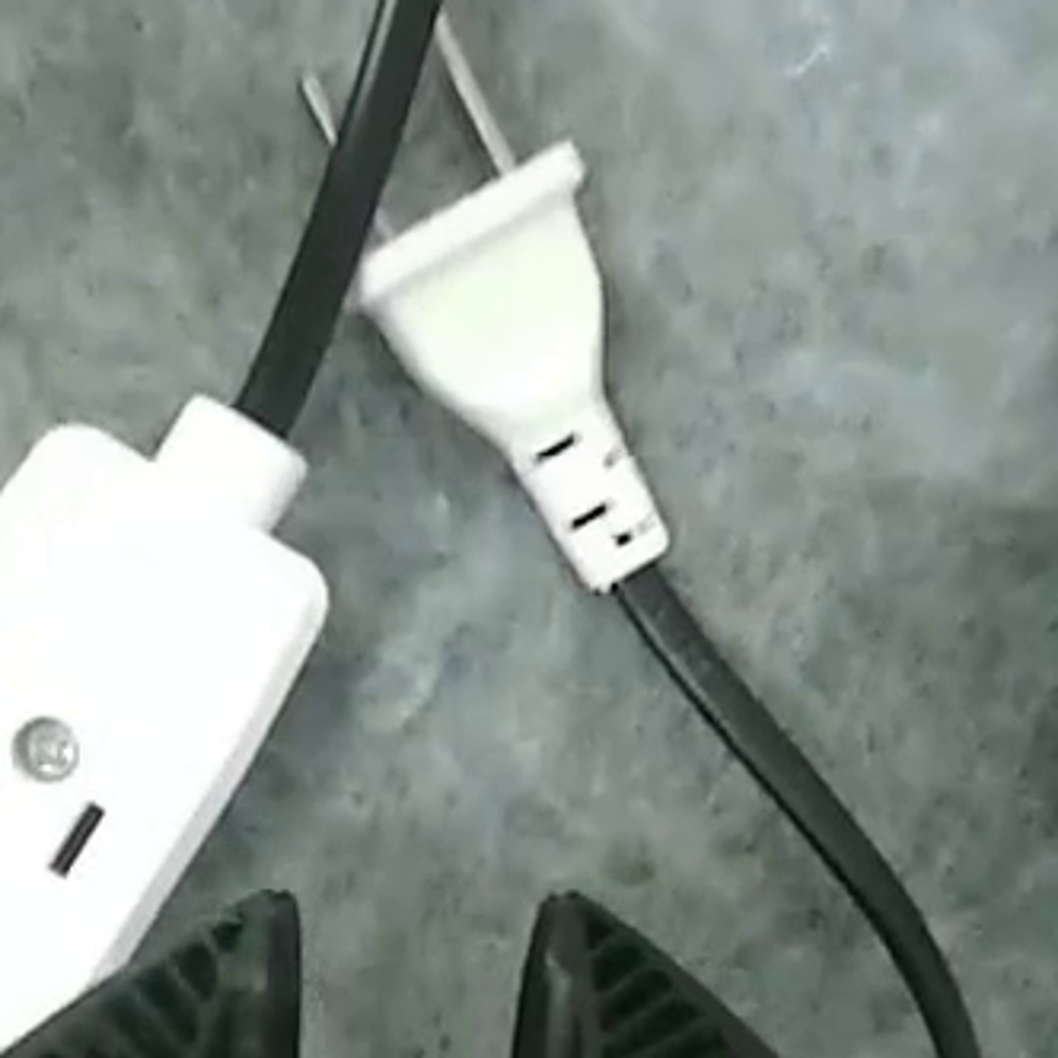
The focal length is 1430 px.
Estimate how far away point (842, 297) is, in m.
0.14
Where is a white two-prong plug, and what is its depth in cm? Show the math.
Location: (485, 294)
Endpoints: (386, 338), (600, 289)
Span in the image = √((600 - 386)² + (338 - 289)²) = 220 px
True span ≈ 2.0 cm
Distance from the camera = focal length · true span / span in the image = 1430 · 2.0 / 220 = 13.0 cm
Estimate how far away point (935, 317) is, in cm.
14.6
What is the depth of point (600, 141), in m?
0.14
